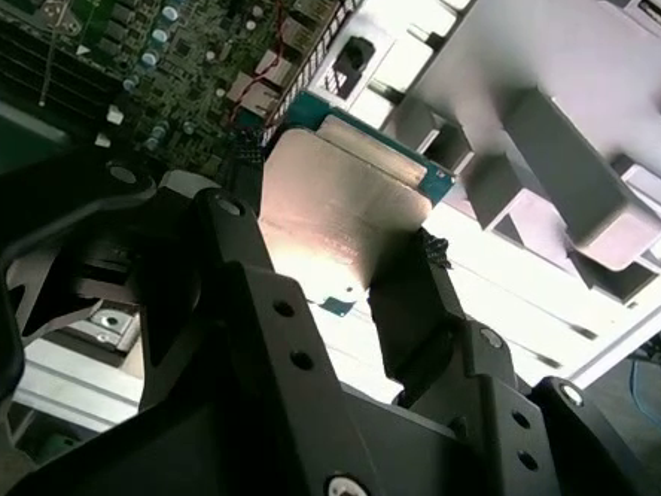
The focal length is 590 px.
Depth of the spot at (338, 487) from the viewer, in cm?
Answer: 6.4 cm.
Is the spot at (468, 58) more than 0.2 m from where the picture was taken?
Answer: Yes.
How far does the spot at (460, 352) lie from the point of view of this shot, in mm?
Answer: Roughly 116 mm.
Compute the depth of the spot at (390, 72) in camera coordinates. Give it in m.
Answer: I'd estimate 0.363 m.
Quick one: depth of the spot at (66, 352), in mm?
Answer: That's 496 mm.
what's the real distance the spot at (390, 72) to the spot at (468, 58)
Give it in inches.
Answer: 1.8 in or so.
